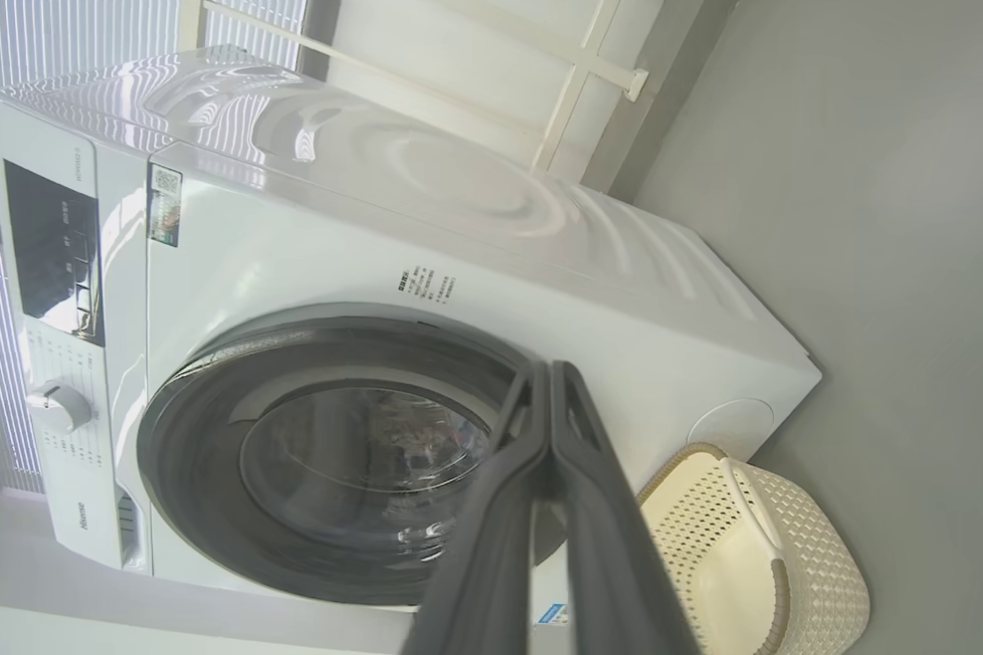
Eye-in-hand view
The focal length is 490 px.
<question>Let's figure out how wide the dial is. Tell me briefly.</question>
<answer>0.057 metres</answer>
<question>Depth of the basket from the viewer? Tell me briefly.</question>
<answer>Looks like 0.409 metres.</answer>
